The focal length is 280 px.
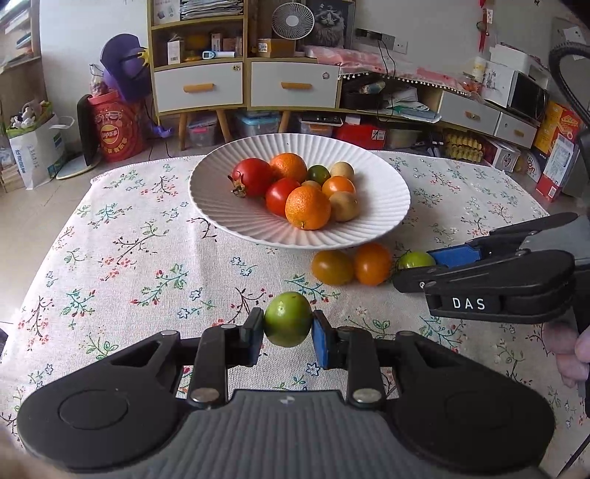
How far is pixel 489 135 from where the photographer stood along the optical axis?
113.6 cm

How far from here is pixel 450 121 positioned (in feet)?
3.52

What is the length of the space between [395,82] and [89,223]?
4.109ft

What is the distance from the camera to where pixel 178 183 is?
0.30 metres

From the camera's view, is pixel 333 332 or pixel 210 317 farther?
pixel 210 317

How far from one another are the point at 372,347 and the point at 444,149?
58.17 inches

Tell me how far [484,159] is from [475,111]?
391 mm

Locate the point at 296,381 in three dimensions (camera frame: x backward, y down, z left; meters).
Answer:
(-0.153, 0.078, -0.006)

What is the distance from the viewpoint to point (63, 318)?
164mm

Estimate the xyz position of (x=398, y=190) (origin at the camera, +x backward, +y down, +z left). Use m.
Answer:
(-0.239, -0.058, -0.105)

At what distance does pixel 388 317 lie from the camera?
0.19 meters

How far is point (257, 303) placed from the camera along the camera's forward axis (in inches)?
7.59

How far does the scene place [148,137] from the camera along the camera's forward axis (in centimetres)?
107.5

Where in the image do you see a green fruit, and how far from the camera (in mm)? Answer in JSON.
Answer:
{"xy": [288, 319], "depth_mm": 136}

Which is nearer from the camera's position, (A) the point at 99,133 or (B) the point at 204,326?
(B) the point at 204,326

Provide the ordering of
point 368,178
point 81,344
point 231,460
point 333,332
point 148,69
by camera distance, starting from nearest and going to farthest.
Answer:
point 231,460 → point 333,332 → point 81,344 → point 368,178 → point 148,69

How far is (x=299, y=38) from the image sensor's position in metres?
0.88

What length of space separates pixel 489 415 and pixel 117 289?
0.24m
